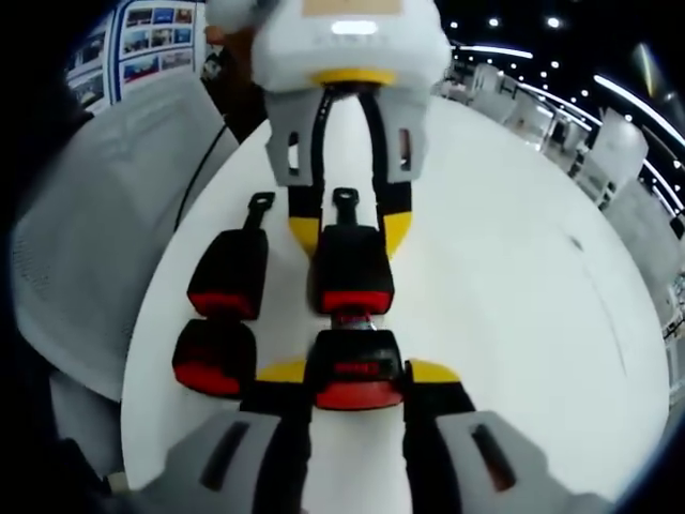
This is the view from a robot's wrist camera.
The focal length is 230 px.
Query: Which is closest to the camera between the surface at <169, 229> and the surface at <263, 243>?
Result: The surface at <263, 243>.
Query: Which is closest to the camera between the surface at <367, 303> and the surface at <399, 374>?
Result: The surface at <399, 374>.
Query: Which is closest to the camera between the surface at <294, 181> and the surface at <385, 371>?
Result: The surface at <385, 371>.
